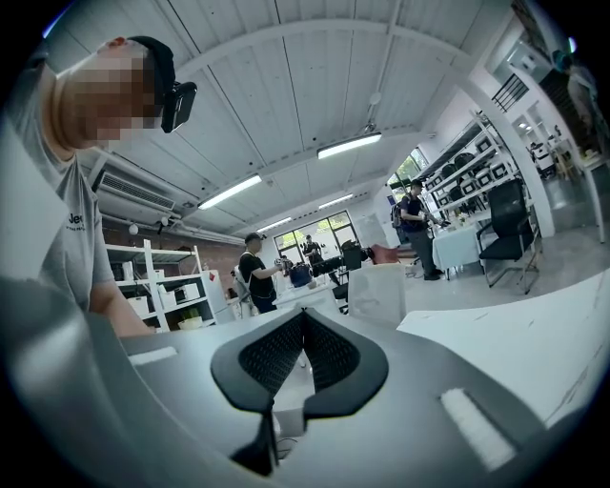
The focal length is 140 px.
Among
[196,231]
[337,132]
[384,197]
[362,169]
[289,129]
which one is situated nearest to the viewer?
[289,129]

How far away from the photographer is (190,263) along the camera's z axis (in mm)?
2700

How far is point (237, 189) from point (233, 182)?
19.81 inches

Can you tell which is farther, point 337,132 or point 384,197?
point 384,197

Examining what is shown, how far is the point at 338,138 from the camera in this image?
232.3 centimetres

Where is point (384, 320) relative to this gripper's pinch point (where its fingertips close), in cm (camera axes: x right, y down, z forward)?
(41.9, 38.5, 53.0)

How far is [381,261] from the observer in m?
3.03

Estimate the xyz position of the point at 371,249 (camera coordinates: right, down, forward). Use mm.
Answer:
(1542, 278, 3211)

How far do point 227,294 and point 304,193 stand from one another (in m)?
3.69

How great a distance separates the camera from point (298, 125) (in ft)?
5.94

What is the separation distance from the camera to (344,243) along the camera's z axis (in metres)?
2.43

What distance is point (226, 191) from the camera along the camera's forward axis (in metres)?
2.09

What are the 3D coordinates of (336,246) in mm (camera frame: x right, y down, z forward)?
(1064, 305, 4864)

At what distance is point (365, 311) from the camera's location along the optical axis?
0.77 m

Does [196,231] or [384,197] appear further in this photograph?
[384,197]

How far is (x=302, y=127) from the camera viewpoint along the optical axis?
1.87m

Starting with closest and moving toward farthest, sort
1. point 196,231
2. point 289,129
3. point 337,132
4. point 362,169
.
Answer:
point 289,129, point 337,132, point 196,231, point 362,169

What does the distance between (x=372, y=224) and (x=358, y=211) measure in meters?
0.74

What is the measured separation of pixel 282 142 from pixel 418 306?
125.94 inches

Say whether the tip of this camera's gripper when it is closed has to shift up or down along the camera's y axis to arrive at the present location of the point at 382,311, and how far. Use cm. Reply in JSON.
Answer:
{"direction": "down", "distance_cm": 34.2}

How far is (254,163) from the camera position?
227.5 cm

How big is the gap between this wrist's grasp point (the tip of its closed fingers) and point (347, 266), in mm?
2372

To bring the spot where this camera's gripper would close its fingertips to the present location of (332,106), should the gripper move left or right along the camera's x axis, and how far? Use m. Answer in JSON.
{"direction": "right", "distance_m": 0.381}

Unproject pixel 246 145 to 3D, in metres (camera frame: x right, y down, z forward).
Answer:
(-0.892, -1.379, 1.837)

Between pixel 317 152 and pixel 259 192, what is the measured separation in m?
1.71

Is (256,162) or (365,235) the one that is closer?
(256,162)

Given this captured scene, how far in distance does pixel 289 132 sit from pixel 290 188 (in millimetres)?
1682
